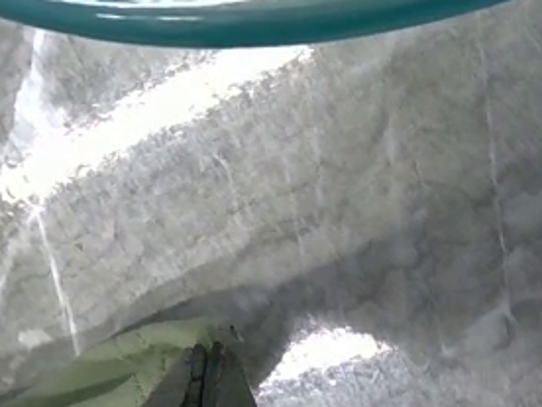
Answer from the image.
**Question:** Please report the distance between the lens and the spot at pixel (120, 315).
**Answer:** About 176 millimetres

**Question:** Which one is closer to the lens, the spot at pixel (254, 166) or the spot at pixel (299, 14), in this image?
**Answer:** The spot at pixel (299, 14)

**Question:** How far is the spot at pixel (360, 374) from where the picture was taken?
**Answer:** About 163 millimetres

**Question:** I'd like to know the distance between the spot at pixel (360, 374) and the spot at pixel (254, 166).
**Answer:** About 50 millimetres

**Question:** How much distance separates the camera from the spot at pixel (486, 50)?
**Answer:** About 140 millimetres

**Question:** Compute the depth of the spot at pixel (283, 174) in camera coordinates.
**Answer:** About 156 millimetres

